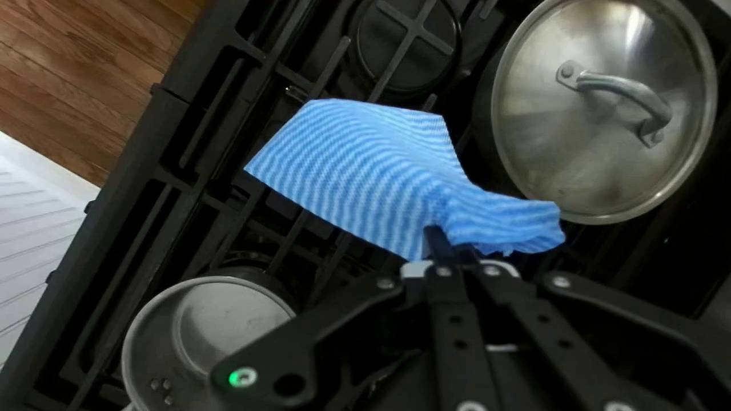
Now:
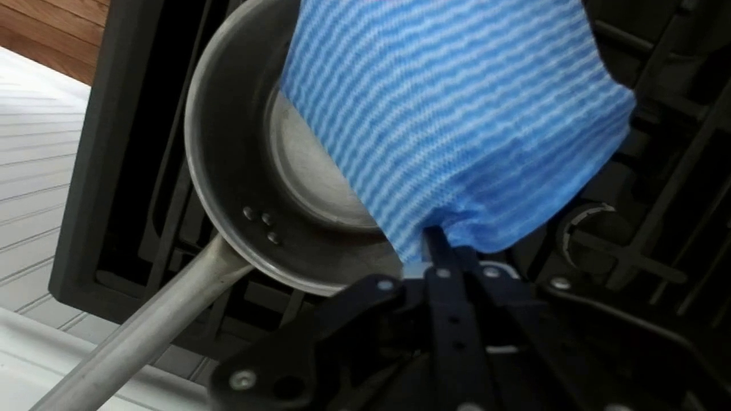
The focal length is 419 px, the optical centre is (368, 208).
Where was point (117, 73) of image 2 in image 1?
[82, 272]
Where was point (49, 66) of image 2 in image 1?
out of view
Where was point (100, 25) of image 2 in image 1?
[38, 89]
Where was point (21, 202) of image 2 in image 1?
out of view
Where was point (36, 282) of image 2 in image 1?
out of view
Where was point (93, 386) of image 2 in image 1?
out of view
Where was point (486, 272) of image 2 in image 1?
on the gripper
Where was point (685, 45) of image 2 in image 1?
hidden
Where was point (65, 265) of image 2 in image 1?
[9, 395]
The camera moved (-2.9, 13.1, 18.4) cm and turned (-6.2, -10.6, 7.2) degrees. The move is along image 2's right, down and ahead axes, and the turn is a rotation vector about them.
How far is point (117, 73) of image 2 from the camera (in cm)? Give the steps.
Match in image 1: (82, 272)
Lens distortion: small
With the camera's turn undone = (82, 272) rotated by (6.2, 10.6, -7.2) degrees = (193, 249)
Shift in y = 249 - 73 = 176 px
Pixels from centre = 249 - 208 = 41 px
Depth = (focal length · move down - pixels from centre · move ahead) / shift = (419 · 13.1 - 41 · 18.4) / 176 = (5488.9 - 754.4) / 176 = 4734.5 / 176 = 26.9 cm
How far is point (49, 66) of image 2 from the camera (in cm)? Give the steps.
Match in image 1: out of view, so can't triangulate
Estimated depth ≈ 119.8 cm
